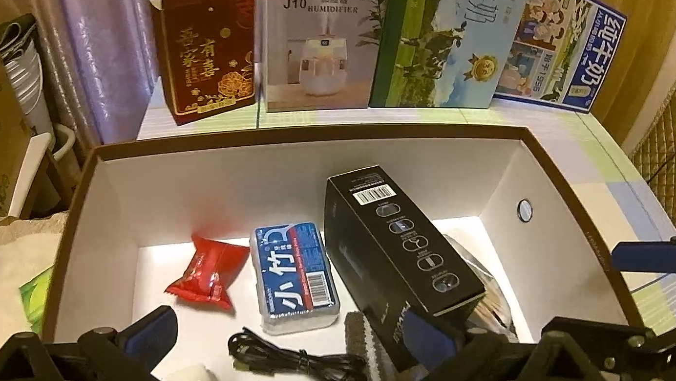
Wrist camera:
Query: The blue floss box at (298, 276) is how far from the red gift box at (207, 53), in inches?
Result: Roughly 10.7 inches.
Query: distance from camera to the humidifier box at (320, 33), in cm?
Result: I'd estimate 36.9 centimetres.
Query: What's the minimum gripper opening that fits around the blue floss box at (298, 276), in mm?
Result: Something like 56 millimetres.
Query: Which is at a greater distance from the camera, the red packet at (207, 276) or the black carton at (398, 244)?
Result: My answer is the red packet.
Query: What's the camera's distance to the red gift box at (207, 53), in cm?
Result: The depth is 37.2 centimetres.
